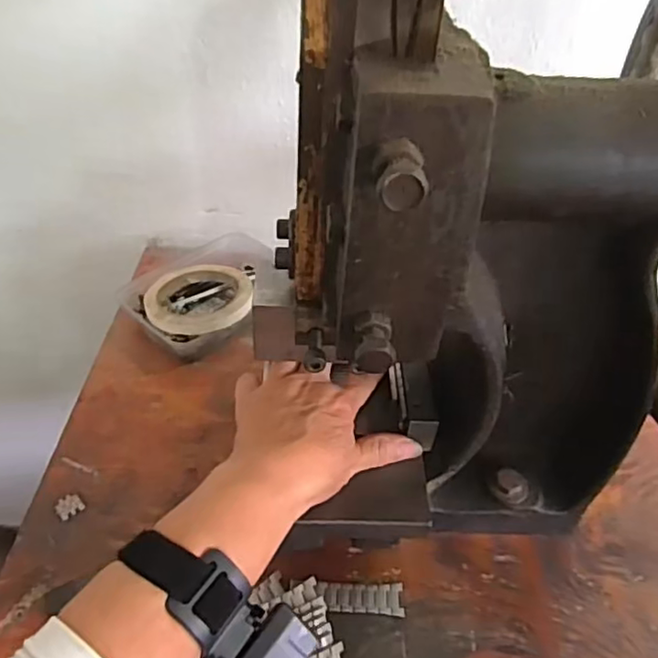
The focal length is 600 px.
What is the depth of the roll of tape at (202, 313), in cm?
59.3
